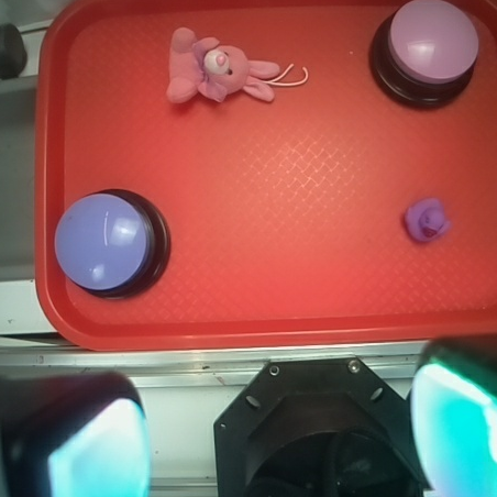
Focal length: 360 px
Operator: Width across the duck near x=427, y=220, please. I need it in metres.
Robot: About 0.034 m.
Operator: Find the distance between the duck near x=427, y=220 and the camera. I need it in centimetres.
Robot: The duck near x=427, y=220 sits about 30.2 cm away.
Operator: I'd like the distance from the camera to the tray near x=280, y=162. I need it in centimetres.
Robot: Approximately 32.1 cm.
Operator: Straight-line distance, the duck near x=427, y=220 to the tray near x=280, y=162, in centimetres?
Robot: About 13.5 cm apart.
